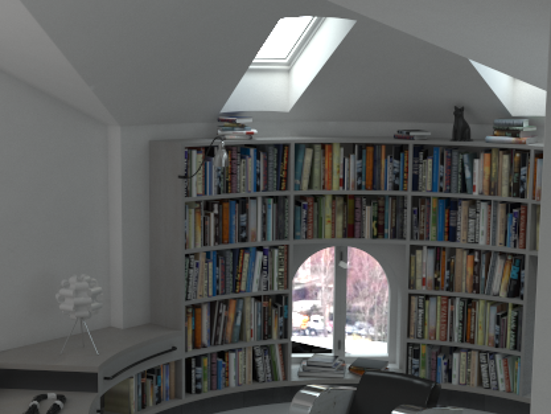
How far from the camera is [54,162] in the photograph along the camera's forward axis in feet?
26.5

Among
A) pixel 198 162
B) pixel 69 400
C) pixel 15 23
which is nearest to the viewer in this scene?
pixel 15 23

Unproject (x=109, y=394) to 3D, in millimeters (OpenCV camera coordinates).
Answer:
(-1179, 1331, 8256)

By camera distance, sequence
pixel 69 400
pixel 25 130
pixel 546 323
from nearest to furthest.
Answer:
pixel 546 323
pixel 69 400
pixel 25 130

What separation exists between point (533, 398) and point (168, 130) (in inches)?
206

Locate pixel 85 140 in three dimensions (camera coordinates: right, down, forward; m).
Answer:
(-1.34, -0.46, 8.27)

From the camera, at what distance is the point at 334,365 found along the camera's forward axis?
30.5 feet

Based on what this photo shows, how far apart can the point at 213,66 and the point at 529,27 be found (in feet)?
12.3

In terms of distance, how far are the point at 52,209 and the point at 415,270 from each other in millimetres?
2836

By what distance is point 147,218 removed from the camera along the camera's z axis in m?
8.63

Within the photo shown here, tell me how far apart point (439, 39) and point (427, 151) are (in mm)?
4194

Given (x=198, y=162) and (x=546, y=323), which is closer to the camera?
(x=546, y=323)

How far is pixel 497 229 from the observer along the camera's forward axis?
8833 millimetres

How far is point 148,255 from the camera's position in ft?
28.4

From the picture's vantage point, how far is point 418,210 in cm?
912

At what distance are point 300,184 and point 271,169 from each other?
274mm

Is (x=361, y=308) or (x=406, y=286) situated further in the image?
(x=361, y=308)

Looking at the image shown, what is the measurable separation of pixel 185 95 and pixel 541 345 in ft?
16.1

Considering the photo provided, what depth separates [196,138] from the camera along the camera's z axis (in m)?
8.86

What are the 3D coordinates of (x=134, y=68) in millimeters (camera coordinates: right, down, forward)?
(-901, -882, 7508)

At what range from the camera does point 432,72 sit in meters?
8.52

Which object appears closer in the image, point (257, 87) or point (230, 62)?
point (230, 62)

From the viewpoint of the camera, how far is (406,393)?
7222 mm
